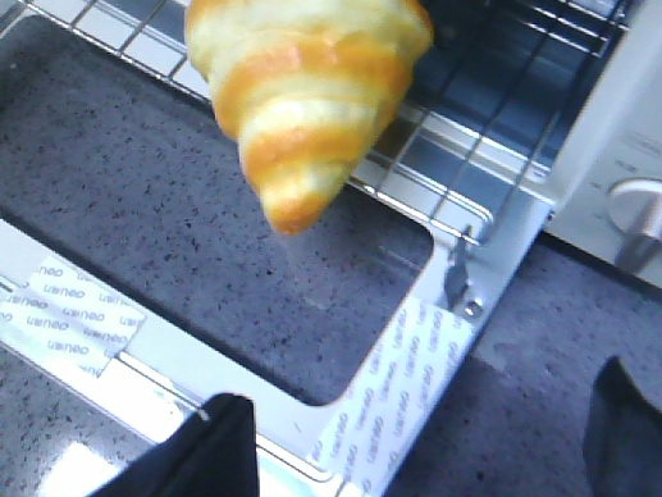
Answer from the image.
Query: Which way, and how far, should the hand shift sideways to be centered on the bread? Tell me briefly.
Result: 3.5 centimetres left to line up with the bread.
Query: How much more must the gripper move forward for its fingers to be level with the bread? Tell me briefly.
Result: About 10.8 centimetres, forward only.
